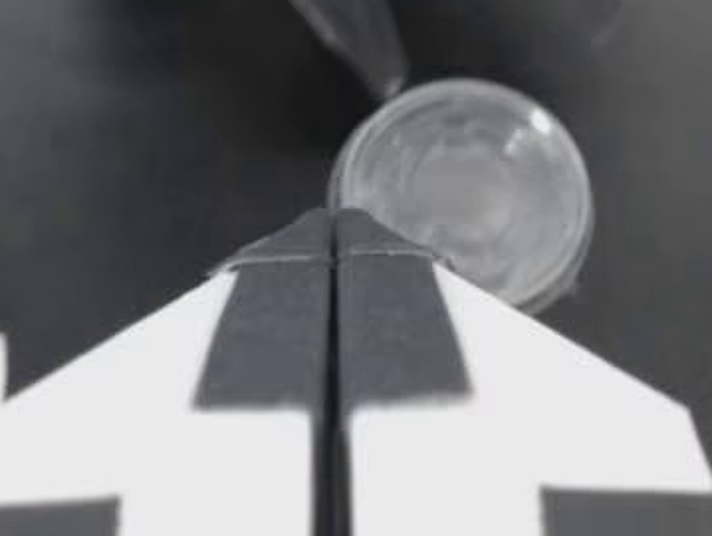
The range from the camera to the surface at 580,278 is 0.24 metres.
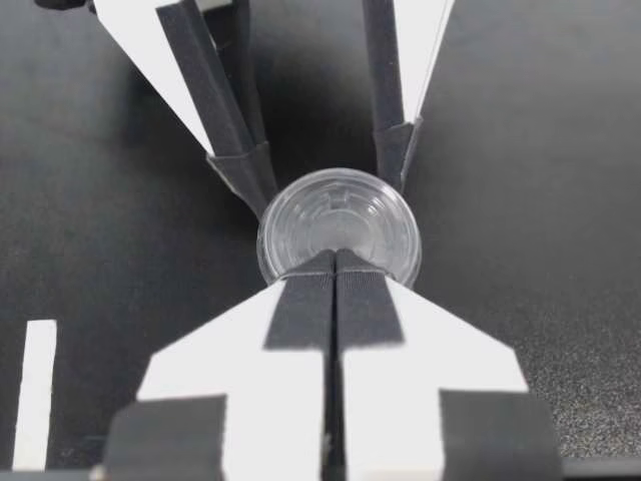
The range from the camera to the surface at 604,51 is 0.23 metres.
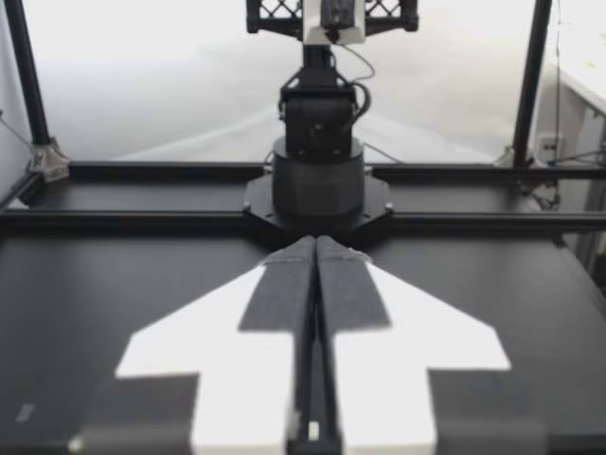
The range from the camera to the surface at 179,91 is 0.92 metres.
